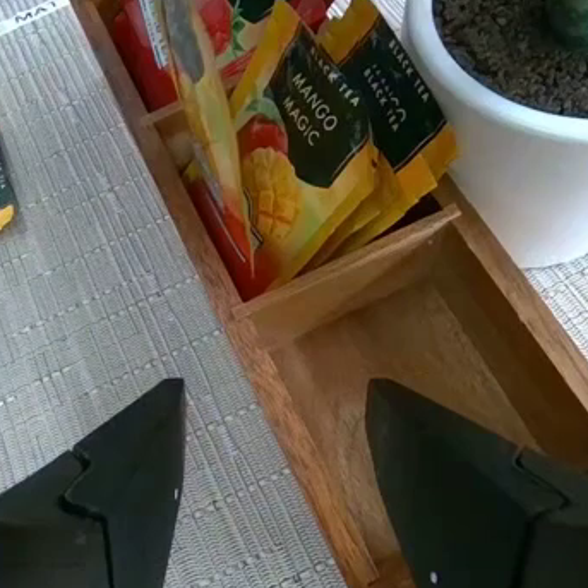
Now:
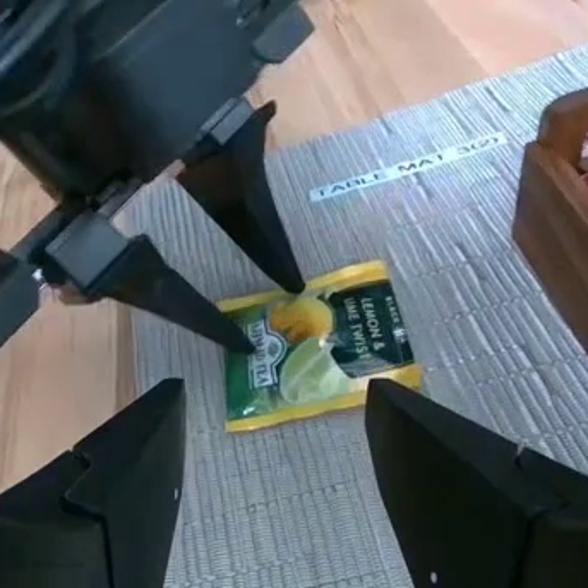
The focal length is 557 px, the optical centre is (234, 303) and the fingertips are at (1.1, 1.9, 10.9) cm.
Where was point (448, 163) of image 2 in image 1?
[60, 9]
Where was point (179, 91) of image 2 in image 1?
out of view
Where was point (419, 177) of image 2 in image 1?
[34, 26]
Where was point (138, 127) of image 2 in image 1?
out of view
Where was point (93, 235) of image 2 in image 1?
out of view
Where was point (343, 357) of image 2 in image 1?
out of view
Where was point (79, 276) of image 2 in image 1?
out of view
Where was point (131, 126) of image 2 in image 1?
out of view
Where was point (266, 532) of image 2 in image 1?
out of view
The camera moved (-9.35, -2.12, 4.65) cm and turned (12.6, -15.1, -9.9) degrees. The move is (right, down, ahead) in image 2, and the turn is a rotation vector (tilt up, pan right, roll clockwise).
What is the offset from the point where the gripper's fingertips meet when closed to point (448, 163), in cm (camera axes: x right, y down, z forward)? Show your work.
Same point in image 1: (60, 9)
Lens distortion: small
Without the rotation = (60, 9) rotated by (-12.6, 15.1, 9.9) degrees = (256, 148)
Shift in x = 256 - 448 = -192 px
Pixels from centre = 256 - 234 = 22 px
Depth = (focal length * move right - pixels from centre * move ahead) / shift = (557 * (-9.35) - 22 * 4.65) / (-192) = (-5207.95 - 102.3) / (-192) = -5310.25 / (-192) = 27.7 cm
Right of the camera = (x - centre x) * depth / focal length = (448 - 234) * 27.7 / 557 = 10.6 cm
Down from the camera = (y - centre y) * depth / focal length = (163 - 303) * 27.7 / 557 = -7.0 cm
Offset = (right, down, depth) - fingertips = (10.6, -7.0, 27.7) - (1.1, 1.9, 10.9) = (9.5, -8.9, 16.8) cm
Between the fingers? no
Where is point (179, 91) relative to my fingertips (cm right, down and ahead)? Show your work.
Same point in image 1: out of view, so can't triangulate
Depth ≈ 16.0 cm
Right of the camera = (x - centre x) * depth / focal length = (179 - 234) * 16.0 / 557 = -1.6 cm
Down from the camera = (y - centre y) * depth / focal length = (91 - 303) * 16.0 / 557 = -6.1 cm
Offset = (right, down, depth) - fingertips = (-1.6, -6.1, 16.0) - (1.1, 1.9, 10.9) = (-2.7, -8.0, 5.1) cm
Between the fingers? no
